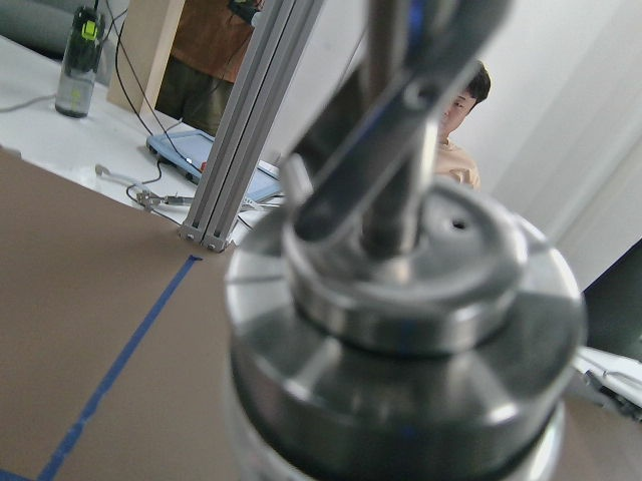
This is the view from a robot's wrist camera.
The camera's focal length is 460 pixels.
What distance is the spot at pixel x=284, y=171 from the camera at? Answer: I'd estimate 128 millimeters.
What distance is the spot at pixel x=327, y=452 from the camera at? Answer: I'd estimate 115 millimeters.
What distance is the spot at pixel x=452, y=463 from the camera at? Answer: I'd estimate 112 millimeters.
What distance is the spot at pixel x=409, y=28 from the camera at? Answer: I'd estimate 96 millimeters.
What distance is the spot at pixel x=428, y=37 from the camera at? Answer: I'd estimate 96 millimeters.
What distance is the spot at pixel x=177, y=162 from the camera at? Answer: I'd estimate 1028 millimeters.
